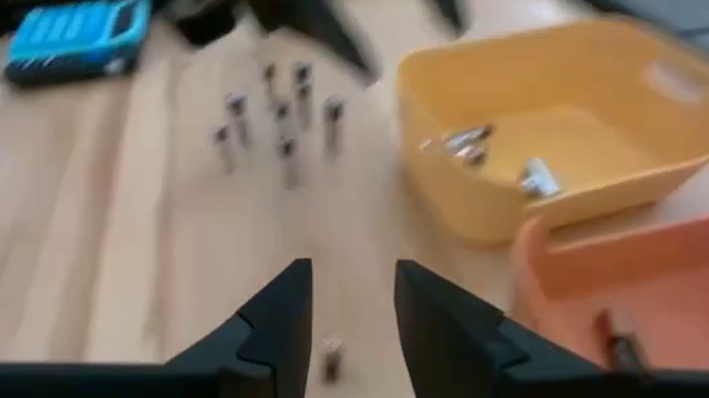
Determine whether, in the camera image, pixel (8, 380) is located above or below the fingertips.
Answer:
Below
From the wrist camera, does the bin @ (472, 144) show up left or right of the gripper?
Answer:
Right
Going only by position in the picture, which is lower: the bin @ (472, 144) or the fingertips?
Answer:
The fingertips
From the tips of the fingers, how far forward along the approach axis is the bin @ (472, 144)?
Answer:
25.0 cm
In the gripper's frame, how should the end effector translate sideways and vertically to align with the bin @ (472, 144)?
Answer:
Right 11.8 cm / down 2.9 cm
